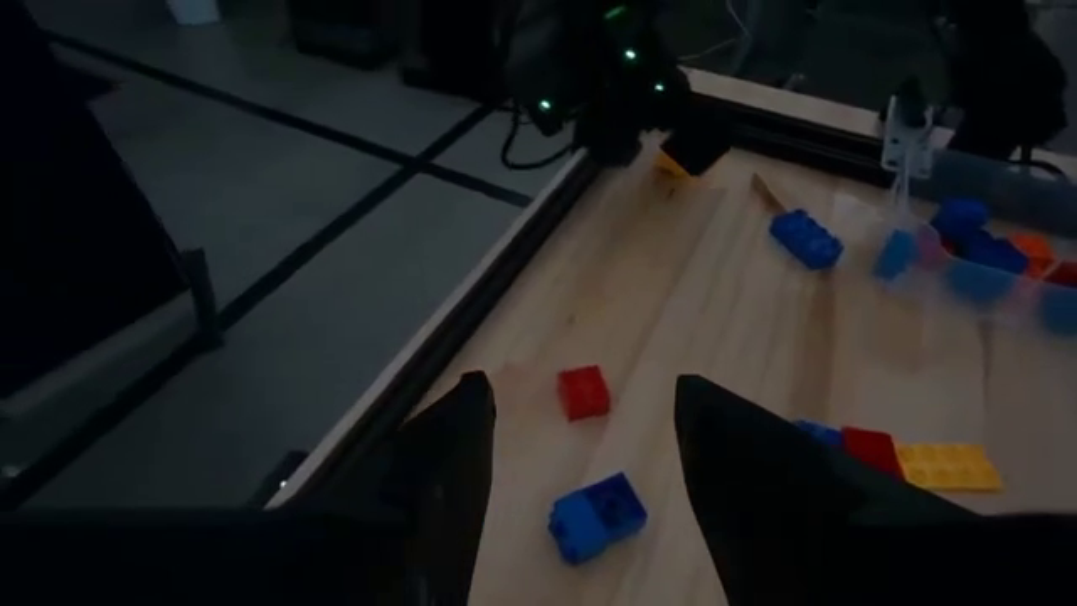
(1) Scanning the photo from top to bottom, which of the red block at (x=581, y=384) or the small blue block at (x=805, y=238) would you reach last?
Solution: The red block
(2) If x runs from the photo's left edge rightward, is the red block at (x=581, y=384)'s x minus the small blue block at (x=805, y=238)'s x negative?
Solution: Yes
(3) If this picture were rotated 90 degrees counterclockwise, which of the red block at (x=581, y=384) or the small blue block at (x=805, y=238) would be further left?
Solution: The small blue block
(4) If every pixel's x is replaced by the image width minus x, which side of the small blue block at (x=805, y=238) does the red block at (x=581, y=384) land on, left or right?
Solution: Right
